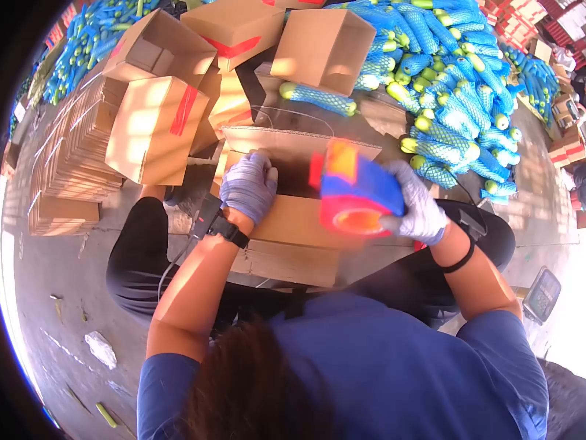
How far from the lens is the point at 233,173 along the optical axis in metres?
0.38

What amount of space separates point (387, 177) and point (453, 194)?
0.74 meters

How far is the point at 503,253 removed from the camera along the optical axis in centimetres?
31.6

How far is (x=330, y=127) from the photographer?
80.1 centimetres

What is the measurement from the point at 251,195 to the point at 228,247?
89 millimetres

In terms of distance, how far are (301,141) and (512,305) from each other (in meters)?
0.47

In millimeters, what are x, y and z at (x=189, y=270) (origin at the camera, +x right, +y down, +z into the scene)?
(-164, 76, 317)

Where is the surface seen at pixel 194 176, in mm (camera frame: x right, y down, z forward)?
(-368, -156, 768)

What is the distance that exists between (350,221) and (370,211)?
36 millimetres

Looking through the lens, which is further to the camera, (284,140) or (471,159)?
(471,159)

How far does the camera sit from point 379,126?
80.8 cm

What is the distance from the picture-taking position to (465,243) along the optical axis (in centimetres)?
27.7

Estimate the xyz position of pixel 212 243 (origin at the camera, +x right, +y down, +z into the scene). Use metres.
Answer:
(-0.126, 0.034, 0.330)

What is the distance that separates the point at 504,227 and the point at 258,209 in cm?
52.4

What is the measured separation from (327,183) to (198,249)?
0.22 meters

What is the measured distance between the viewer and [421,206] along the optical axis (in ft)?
0.89

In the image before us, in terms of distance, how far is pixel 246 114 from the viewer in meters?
0.70

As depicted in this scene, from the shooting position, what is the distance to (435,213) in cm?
27.5

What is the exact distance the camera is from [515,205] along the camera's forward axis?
2.518 feet
